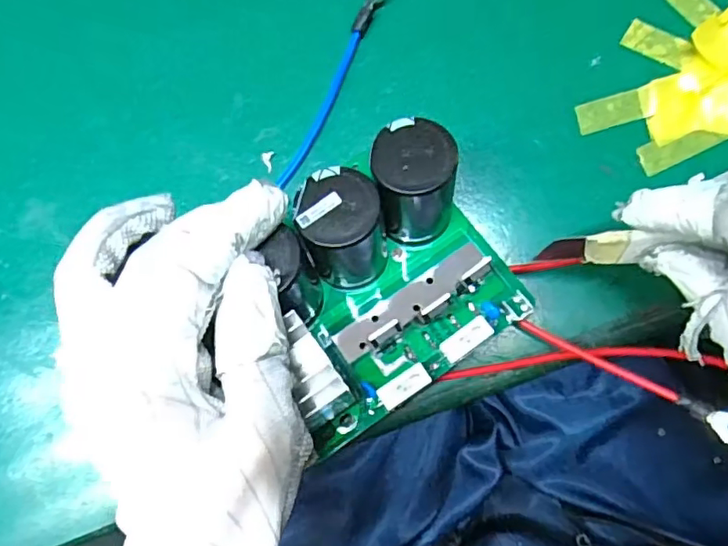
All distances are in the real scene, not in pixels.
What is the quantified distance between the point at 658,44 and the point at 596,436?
21.3 cm

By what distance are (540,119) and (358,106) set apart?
0.299ft

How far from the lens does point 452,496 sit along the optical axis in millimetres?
342

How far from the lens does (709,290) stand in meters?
0.209

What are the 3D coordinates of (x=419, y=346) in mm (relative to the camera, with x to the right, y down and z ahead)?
(24, 32, 248)

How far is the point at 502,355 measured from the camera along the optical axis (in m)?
0.272

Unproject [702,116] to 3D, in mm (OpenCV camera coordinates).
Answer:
(166, -77, 282)

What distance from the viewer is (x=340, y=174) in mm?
220

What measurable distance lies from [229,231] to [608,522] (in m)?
0.293

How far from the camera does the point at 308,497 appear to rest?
0.334 m

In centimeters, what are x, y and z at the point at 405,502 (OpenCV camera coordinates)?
(2.6, 14.0, 35.1)

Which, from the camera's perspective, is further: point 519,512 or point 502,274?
point 519,512

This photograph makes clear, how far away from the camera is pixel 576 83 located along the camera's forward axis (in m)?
0.287

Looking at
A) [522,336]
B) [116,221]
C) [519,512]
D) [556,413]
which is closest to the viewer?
[116,221]

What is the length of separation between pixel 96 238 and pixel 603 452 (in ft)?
0.958

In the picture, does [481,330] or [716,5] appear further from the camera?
[716,5]

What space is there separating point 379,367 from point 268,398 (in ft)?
0.269

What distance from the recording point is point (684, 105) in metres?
0.284

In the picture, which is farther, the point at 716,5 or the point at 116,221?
the point at 716,5

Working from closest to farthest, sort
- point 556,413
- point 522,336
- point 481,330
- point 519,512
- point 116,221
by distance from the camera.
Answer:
1. point 116,221
2. point 481,330
3. point 522,336
4. point 556,413
5. point 519,512

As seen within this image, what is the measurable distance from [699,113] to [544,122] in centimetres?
7.5

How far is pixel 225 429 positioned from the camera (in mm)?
173

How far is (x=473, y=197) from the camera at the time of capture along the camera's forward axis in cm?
28.1
